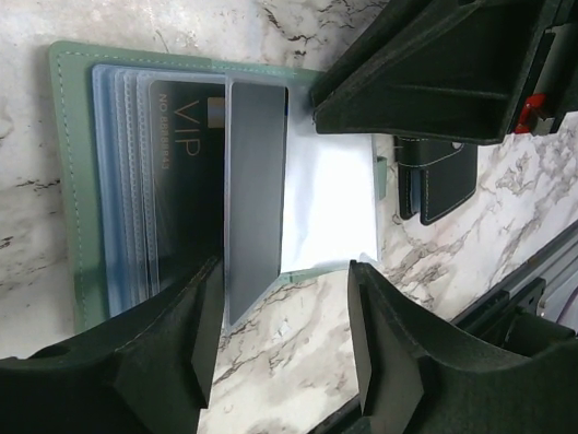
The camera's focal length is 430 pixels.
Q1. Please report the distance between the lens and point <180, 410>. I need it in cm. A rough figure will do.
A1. 10

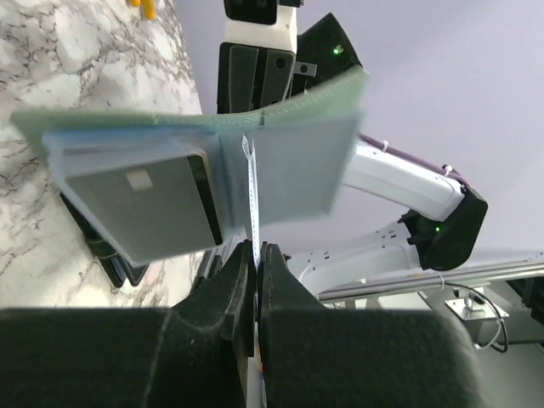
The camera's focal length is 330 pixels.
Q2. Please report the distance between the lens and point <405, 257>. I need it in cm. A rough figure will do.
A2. 48

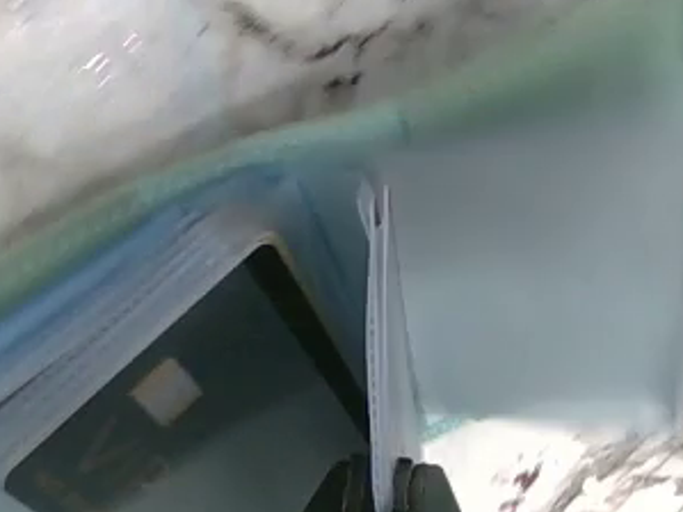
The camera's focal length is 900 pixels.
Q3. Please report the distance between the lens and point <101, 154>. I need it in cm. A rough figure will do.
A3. 15

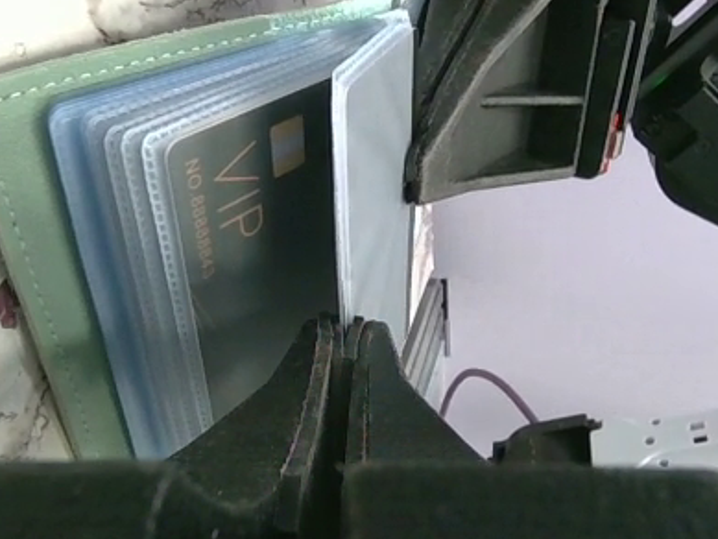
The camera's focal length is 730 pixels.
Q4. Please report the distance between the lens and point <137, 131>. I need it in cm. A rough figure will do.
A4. 12

